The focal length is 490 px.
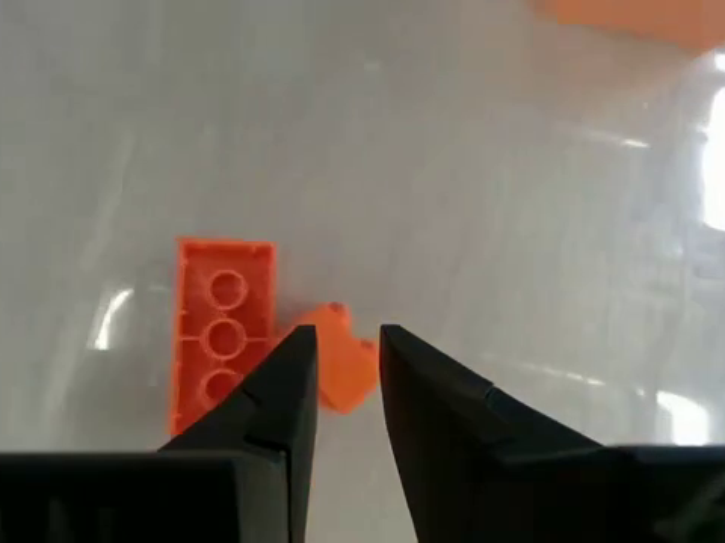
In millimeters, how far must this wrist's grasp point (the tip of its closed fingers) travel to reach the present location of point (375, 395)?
81

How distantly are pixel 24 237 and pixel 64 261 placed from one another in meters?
0.015

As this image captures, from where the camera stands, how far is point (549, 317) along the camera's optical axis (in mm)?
212

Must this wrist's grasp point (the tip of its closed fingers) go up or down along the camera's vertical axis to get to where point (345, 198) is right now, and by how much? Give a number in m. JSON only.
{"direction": "up", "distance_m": 0.046}

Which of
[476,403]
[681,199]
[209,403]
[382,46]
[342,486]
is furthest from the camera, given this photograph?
[681,199]

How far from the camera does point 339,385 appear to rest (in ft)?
0.471

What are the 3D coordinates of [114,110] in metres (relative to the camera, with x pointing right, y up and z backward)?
(-0.091, 0.059, -0.170)

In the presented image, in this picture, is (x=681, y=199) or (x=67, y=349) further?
(x=681, y=199)

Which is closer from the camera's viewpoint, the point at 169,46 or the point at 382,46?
the point at 169,46

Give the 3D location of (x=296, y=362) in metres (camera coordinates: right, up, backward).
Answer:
(-0.011, -0.016, -0.084)

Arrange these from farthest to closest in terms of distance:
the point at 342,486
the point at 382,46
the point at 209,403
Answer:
the point at 382,46 > the point at 342,486 > the point at 209,403

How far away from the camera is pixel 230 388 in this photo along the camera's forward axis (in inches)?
5.80

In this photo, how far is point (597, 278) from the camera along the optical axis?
0.221 metres

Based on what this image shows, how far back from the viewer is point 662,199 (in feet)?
0.779

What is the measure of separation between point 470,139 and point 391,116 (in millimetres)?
36

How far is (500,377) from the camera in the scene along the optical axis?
0.201m

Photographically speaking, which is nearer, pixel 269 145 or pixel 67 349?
pixel 67 349

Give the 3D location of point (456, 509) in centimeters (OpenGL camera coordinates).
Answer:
(1.3, -3.2, -6.8)

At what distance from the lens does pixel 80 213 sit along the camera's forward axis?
16.2 centimetres

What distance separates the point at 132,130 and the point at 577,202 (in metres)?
0.187

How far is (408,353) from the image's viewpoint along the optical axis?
90 mm

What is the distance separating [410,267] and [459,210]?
33 millimetres

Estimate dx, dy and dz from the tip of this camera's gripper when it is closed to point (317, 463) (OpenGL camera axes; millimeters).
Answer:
(-15, -52, -66)

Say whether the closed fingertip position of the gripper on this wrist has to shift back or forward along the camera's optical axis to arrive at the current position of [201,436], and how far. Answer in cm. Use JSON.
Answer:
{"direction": "back", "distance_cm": 5.0}

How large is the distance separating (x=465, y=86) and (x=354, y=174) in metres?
0.066

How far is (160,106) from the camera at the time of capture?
0.176 m

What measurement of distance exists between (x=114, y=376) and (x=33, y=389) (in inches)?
1.00
